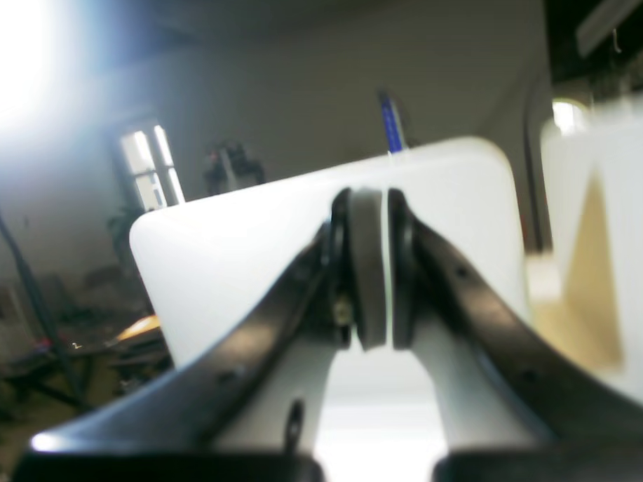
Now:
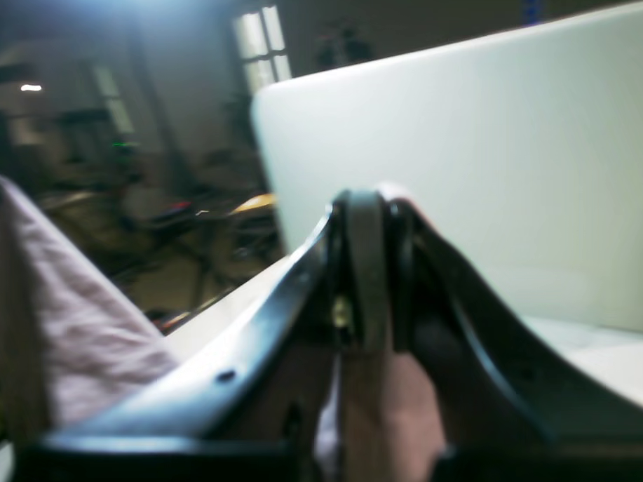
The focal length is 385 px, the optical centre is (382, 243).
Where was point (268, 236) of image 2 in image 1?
[160, 362]
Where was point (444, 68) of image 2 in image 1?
[312, 190]
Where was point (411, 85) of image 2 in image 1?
[285, 205]
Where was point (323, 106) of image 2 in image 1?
[204, 228]
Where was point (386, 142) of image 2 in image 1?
[268, 256]
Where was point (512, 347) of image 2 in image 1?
on the gripper
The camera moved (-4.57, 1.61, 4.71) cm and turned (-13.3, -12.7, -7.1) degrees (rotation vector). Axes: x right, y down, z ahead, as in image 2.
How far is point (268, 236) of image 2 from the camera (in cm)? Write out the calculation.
Same point in image 1: (160, 362)
Lens distortion: small
Without the rotation = (160, 362) rotated by (13.3, 12.7, 7.1) degrees = (262, 243)
Disparity in y = 243 - 236 = 7 px, too small to triangulate
Depth by eye: about 110.5 cm
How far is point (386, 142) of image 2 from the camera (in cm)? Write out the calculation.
Same point in image 1: (268, 256)
Lens distortion: small
Without the rotation = (268, 256) rotated by (13.3, 12.7, 7.1) degrees = (360, 158)
Disparity in x = 360 - 386 = -26 px
Pixels from centre = 360 - 382 = -22 px
Depth = (focal length * move right - pixels from centre * move ahead) / disparity = (385 * (-4.57) - (-22) * 4.71) / (-26) = (-1759.45 - (-103.62)) / (-26) = -1655.83 / (-26) = 63.7 cm
